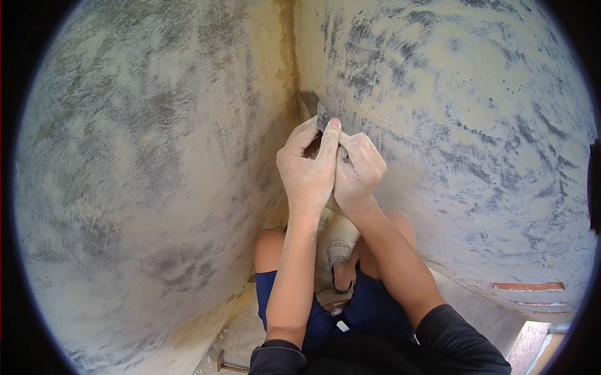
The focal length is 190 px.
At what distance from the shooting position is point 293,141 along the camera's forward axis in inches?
9.56

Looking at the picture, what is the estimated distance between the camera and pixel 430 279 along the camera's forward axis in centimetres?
27.2

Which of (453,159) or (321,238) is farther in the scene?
(321,238)

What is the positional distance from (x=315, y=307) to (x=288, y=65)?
19.48 inches

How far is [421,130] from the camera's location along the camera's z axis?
21.4 centimetres

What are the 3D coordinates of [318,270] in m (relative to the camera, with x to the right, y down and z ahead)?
(0.048, 0.396, 0.869)

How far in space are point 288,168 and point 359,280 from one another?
0.340 meters

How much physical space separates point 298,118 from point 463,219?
0.406 meters

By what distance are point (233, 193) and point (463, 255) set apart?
681mm

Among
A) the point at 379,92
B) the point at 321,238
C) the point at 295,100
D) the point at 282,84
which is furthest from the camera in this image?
the point at 321,238

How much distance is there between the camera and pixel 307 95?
0.914 ft

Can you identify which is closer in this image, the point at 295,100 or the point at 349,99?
the point at 349,99

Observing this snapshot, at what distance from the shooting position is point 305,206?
0.236 m

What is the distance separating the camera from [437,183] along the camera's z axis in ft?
0.923

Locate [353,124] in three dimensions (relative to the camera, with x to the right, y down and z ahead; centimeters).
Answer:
(7.2, -10.1, 28.7)

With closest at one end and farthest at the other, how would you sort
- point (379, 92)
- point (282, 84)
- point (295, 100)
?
point (379, 92), point (282, 84), point (295, 100)

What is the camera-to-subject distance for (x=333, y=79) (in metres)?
0.224

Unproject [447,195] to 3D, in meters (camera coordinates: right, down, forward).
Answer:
(0.254, 0.013, 0.286)

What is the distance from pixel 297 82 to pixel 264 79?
75 mm

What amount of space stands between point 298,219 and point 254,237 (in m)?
0.313

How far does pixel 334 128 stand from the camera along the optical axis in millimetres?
238

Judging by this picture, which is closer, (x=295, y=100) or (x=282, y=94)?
(x=282, y=94)

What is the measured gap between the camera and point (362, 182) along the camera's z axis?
0.242 m
